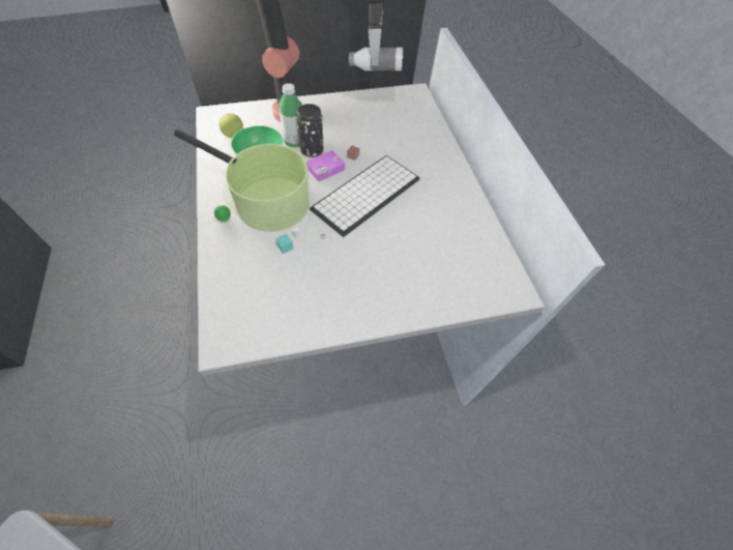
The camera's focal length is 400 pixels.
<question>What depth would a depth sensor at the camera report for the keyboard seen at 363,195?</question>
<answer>Approx. 1.077 meters</answer>
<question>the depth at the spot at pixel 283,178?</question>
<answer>Approx. 1.114 meters</answer>
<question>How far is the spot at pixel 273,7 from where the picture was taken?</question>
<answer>Approx. 1.001 meters</answer>
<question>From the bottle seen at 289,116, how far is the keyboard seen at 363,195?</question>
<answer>Approx. 0.308 meters</answer>
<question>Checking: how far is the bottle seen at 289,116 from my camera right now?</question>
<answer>Approx. 1.103 meters</answer>
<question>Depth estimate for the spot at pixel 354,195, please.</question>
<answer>Approx. 1.075 meters</answer>
